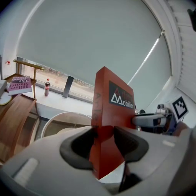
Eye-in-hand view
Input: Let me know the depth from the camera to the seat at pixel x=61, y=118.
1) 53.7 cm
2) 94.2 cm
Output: 1
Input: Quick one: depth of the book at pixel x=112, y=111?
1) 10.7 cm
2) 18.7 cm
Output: 1
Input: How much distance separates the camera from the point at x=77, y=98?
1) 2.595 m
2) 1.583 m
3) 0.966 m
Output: 3
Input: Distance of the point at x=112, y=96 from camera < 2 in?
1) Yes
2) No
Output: 2
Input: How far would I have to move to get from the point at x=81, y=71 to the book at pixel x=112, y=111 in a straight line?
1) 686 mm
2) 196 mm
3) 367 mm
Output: 1
